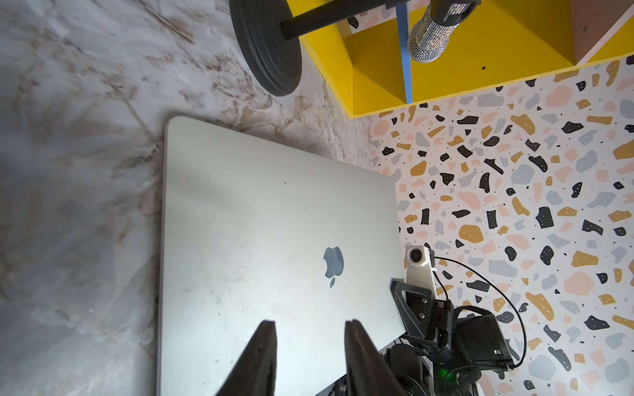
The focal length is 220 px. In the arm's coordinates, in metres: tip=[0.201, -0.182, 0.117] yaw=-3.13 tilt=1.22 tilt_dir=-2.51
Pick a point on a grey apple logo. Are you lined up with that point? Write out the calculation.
Grey apple logo: pixel (334, 262)
Going straight down, the gripper lands at: (174, 304)
Gap right in the picture ~ 0.141 m
Gap up in the picture ~ 0.008 m
Picture right, in the arm's axes = (cos(yaw), sin(yaw)) = (cos(-3.13), sin(-3.13)) = (-1.000, -0.012)
Picture up, in the arm's axes = (-sin(yaw), cos(yaw)) = (0.012, -1.000)
Move = gap right * picture right + gap up * picture up = 0.141 * (-1.000, -0.012) + 0.008 * (0.012, -1.000) = (-0.141, -0.010) m
Goal = tip + move = (0.201, -0.182) + (-0.141, -0.010) = (0.060, -0.192) m
Distance to move = sqrt((-0.141)**2 + (-0.010)**2) = 0.141 m
Lined up (within 0.02 m)? 0.141 >= 0.02, so no
